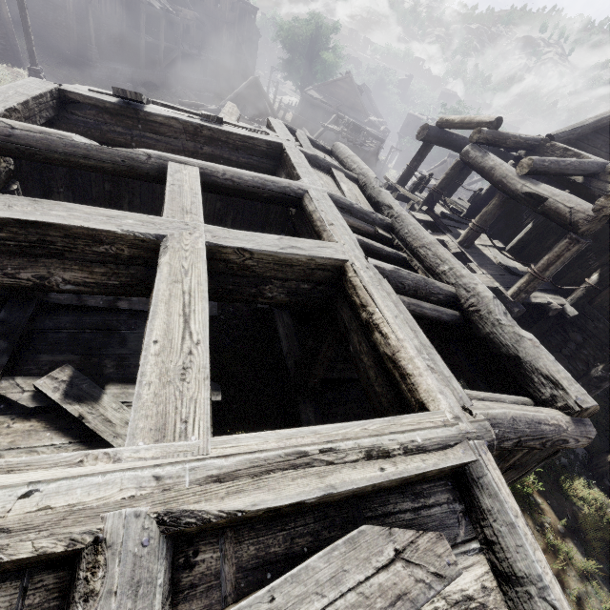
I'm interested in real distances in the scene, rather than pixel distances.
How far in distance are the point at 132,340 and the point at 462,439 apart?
5.51 meters

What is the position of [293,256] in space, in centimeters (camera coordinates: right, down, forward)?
(-14, -56, 358)

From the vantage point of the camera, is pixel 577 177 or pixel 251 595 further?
pixel 577 177

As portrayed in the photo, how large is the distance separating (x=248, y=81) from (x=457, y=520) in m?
35.9

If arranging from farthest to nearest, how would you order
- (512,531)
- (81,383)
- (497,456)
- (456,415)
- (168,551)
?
1. (81,383)
2. (497,456)
3. (456,415)
4. (512,531)
5. (168,551)

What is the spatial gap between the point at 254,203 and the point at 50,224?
5552 millimetres

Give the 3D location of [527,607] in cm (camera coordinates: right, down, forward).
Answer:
(129, 175, 176)

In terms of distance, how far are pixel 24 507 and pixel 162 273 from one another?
5.76ft

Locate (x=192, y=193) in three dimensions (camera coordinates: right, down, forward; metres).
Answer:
(-1.43, -1.41, 3.87)

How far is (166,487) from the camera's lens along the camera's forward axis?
4.80 feet

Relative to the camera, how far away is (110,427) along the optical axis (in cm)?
430

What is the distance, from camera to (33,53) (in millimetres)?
15516

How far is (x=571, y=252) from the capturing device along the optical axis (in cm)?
646

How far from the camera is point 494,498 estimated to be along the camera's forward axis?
2.04 m

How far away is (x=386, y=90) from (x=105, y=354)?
92.8 metres

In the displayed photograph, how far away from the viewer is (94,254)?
2973mm

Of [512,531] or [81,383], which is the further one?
[81,383]

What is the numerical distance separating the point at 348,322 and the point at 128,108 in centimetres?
595

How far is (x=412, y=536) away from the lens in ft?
5.32

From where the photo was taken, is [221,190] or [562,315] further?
[562,315]

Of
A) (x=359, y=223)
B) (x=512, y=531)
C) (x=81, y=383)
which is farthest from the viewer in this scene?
(x=359, y=223)

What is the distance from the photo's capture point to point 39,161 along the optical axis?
4016 mm

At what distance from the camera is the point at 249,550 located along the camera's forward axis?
1.57 m
